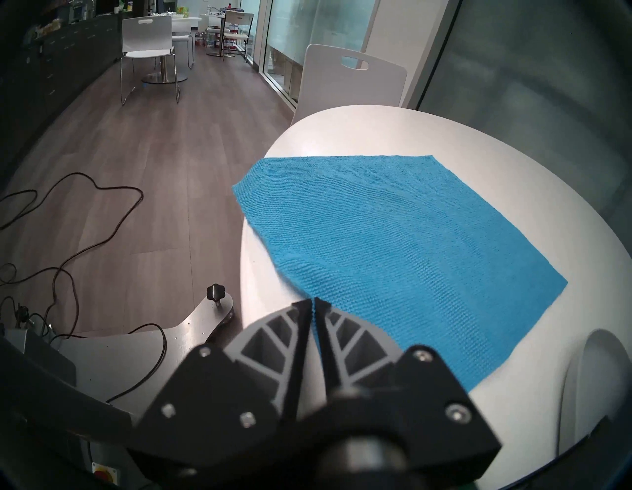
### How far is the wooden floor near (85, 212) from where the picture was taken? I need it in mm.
1042 millimeters.

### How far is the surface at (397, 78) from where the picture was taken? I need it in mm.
920 millimeters.

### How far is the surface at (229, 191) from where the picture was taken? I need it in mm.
1397 millimeters.

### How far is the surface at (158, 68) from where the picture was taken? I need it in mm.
2809 millimeters.

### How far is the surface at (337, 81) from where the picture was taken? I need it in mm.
859 millimeters.

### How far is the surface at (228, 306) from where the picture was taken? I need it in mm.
800 millimeters.

